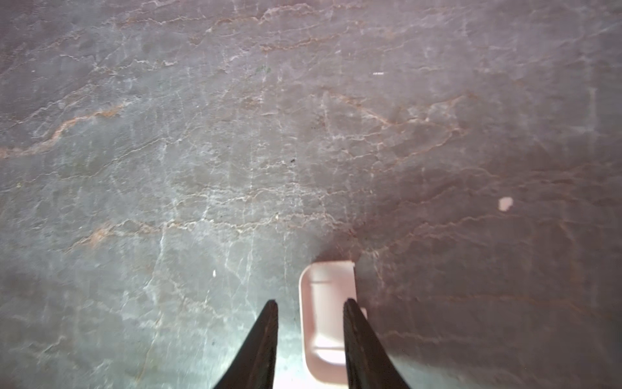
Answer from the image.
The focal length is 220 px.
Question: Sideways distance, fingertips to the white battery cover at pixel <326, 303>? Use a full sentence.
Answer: The TCP must translate sideways to align with the white battery cover at pixel <326, 303>, by 1.2 cm right.

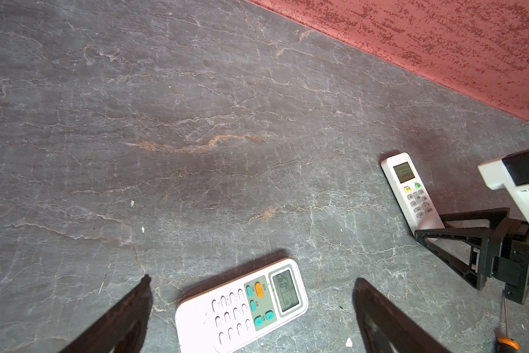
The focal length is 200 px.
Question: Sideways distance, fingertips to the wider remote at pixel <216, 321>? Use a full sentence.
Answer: The TCP must translate sideways to align with the wider remote at pixel <216, 321>, by 3.4 cm left.

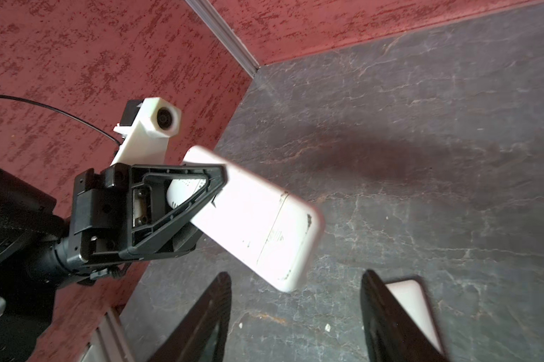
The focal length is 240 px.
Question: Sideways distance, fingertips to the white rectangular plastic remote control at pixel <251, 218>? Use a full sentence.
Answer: The TCP must translate sideways to align with the white rectangular plastic remote control at pixel <251, 218>, by 2.7 cm left.

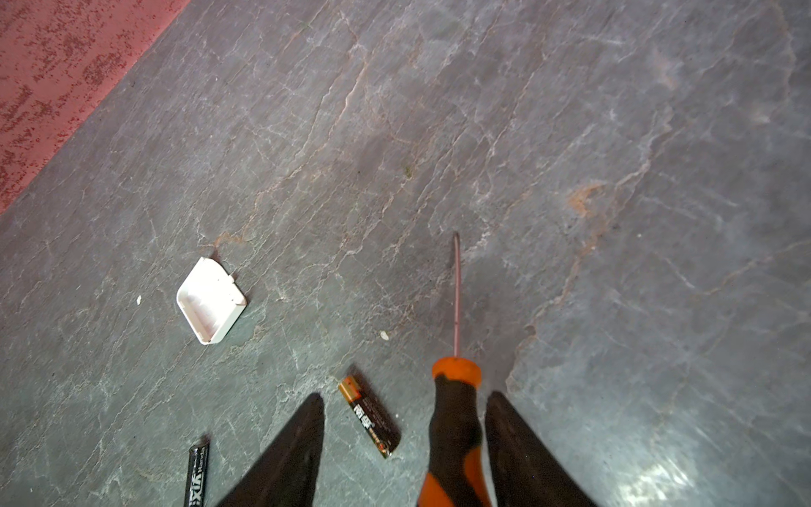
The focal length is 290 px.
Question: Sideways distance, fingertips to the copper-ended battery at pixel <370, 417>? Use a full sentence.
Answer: The TCP must translate sideways to align with the copper-ended battery at pixel <370, 417>, by 1.5 cm left.

